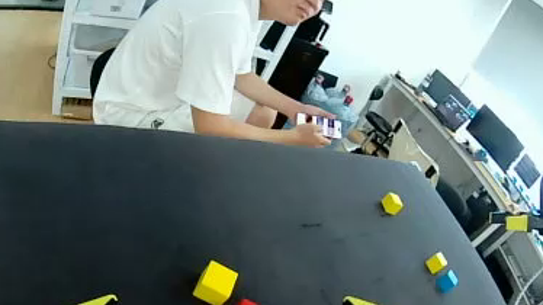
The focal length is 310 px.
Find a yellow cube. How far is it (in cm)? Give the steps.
Location: (217, 283)
Edges: (208, 301), (225, 267)
Apparent size = sqrt((225 - 208)^2 + (301 - 267)^2) = 38 px
True size: about 3.8 cm
Distance from the camera = focal length * true size / apparent size = 310 * 3.8 / 38 = 31.0 cm
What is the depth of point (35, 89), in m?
1.509
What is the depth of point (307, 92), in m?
2.043
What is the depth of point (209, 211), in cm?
38.2
